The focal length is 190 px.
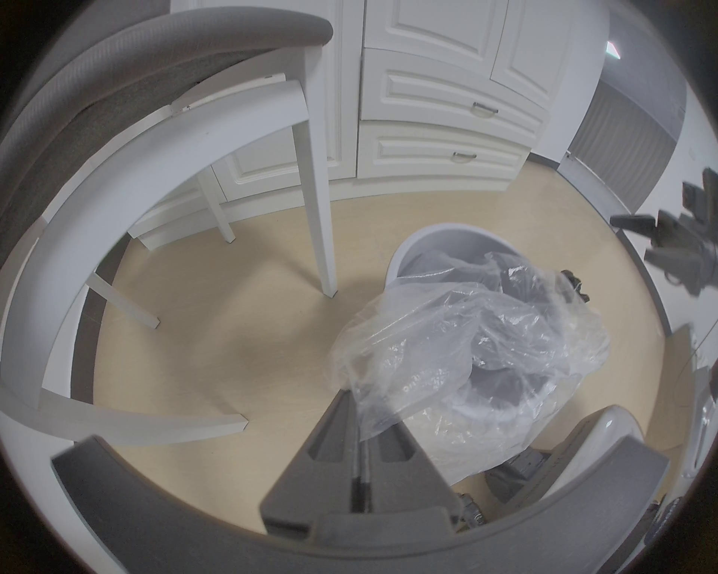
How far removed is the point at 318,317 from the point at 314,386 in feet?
0.469

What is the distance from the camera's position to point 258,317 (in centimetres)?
40.1

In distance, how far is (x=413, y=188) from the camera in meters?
0.662

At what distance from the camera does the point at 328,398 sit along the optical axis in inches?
12.95

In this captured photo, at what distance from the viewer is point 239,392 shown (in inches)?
12.51

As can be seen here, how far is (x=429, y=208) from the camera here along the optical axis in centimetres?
63.3

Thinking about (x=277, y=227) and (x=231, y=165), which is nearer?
(x=231, y=165)

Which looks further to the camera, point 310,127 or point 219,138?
point 310,127

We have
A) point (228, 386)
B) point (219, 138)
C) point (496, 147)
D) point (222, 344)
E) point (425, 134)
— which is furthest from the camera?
point (496, 147)

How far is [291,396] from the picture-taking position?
326mm

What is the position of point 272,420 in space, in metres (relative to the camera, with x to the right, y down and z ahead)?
(-0.162, 0.248, 0.299)

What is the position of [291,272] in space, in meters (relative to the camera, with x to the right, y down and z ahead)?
(-0.168, -0.038, 0.467)

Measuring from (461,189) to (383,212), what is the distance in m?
0.413

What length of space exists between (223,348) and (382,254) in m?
0.447

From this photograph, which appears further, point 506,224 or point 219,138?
point 506,224

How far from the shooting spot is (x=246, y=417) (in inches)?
11.63

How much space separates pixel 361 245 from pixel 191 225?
0.570 m

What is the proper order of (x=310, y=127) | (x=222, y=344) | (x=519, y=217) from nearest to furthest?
1. (x=310, y=127)
2. (x=222, y=344)
3. (x=519, y=217)

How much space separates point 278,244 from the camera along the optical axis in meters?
0.514

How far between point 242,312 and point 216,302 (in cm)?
8.9

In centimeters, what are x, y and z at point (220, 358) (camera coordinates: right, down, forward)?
(-29.8, 15.2, 34.8)

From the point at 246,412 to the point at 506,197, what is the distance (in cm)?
124.0

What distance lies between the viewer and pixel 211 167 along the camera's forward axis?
0.381 metres
